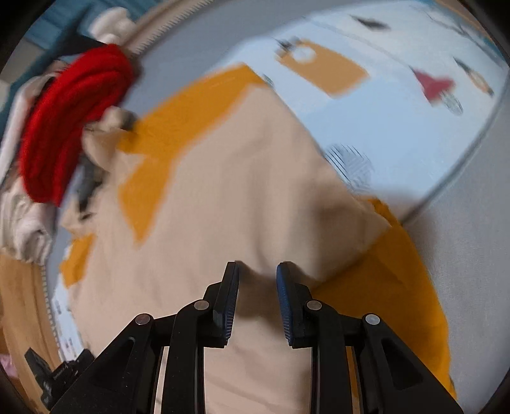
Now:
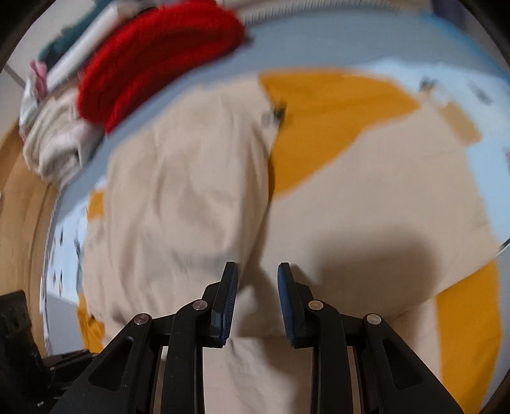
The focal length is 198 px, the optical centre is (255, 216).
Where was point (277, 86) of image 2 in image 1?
[143, 128]
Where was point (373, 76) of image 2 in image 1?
[220, 72]
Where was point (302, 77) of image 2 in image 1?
[160, 109]
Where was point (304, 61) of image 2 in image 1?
[169, 85]
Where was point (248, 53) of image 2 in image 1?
[135, 92]
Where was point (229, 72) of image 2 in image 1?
hidden
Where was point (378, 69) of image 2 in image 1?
[229, 60]
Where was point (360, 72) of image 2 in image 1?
[209, 74]
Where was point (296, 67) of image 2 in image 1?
[162, 95]
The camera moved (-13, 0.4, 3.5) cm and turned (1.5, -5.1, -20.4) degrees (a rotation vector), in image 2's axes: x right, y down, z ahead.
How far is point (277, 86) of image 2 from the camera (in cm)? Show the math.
Same point in image 1: (143, 128)
Lens distortion: too large to triangulate
Estimated depth ~ 24.5 cm
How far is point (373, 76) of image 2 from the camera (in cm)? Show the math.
Same point in image 1: (220, 72)
Lens distortion: too large to triangulate
Estimated depth ~ 19.7 cm
